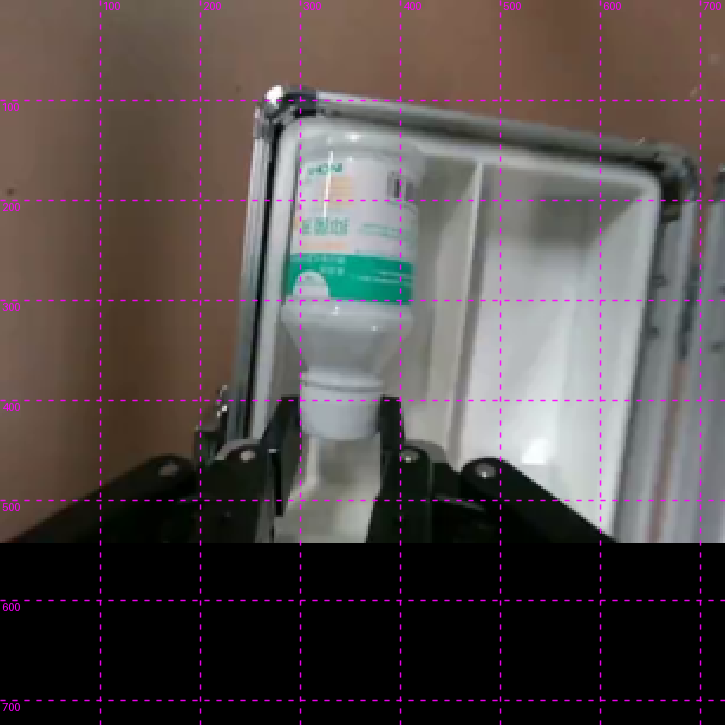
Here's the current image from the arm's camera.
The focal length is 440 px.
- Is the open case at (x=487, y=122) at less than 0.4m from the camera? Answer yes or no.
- Yes
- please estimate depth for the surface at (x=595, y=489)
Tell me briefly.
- About 0.170m.
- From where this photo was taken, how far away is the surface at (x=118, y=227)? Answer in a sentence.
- The surface at (x=118, y=227) sits about 0.252m away.
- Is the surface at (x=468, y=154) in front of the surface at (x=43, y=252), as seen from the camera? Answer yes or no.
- Yes
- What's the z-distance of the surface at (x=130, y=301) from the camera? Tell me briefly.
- 0.256m, roughly.
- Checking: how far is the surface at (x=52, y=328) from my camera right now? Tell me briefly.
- About 0.252m from the camera.
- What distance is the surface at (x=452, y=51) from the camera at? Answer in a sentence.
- I'd estimate 0.263m.
